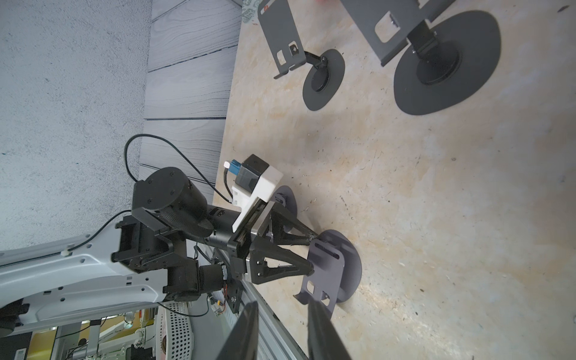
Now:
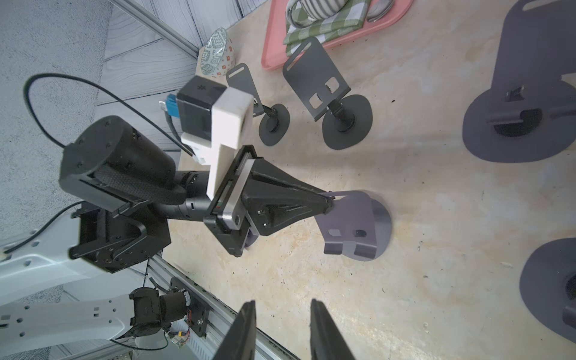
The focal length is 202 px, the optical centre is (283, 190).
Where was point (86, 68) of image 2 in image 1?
[136, 32]
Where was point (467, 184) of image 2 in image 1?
out of view
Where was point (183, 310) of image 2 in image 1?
[220, 283]
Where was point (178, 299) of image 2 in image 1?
[216, 272]
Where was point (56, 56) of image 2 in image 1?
[110, 22]
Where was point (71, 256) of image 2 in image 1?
moved
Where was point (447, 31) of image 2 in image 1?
out of view
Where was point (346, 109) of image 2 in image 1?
[443, 42]
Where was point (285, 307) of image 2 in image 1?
hidden
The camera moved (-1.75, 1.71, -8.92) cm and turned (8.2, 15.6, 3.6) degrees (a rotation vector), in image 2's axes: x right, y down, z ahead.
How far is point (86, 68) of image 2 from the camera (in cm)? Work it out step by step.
Match in image 1: (136, 32)
Lens distortion: small, but non-square pixels can throw off triangulation
Depth: about 55.7 cm
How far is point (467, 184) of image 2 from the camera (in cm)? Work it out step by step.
Match in image 1: out of view, so can't triangulate
Depth: about 22.6 cm
